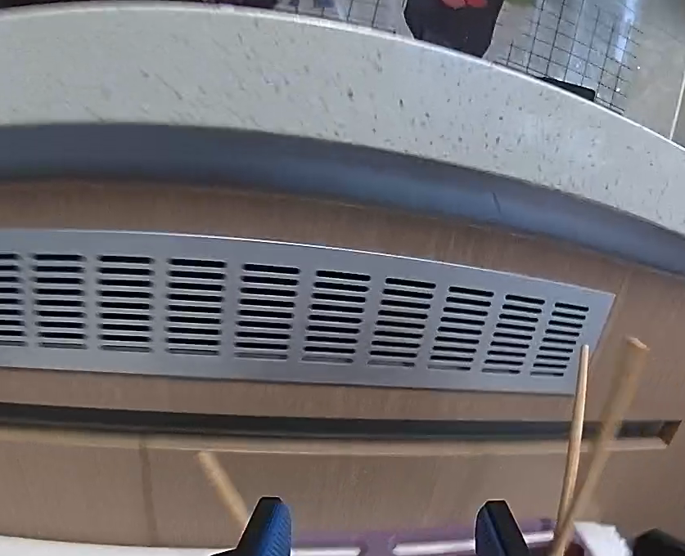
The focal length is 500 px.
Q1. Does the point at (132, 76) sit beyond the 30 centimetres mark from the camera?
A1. No

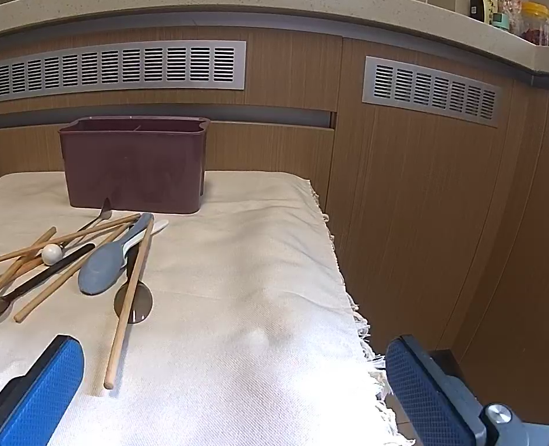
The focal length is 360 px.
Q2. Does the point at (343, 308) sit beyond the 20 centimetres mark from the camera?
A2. Yes

